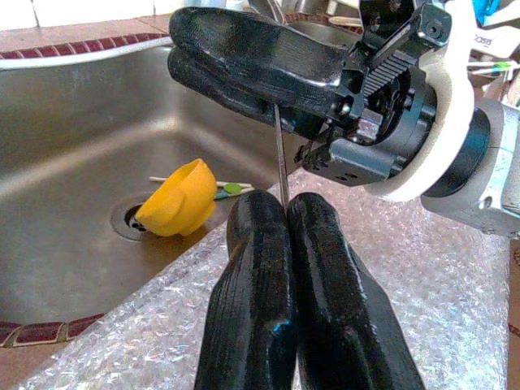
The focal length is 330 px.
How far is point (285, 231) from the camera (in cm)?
8.0
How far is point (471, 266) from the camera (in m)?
0.239
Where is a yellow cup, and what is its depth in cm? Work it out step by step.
Location: (179, 197)
Edge pixels: (154, 233), (211, 172)
Span in pixels = sqrt((211 - 154)**2 + (233 - 172)**2) = 83 px
True span ~ 10.1 cm
Depth = focal length * true span / span in pixels = 330 * 10.1 / 83 = 40.2 cm
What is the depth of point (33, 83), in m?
0.370
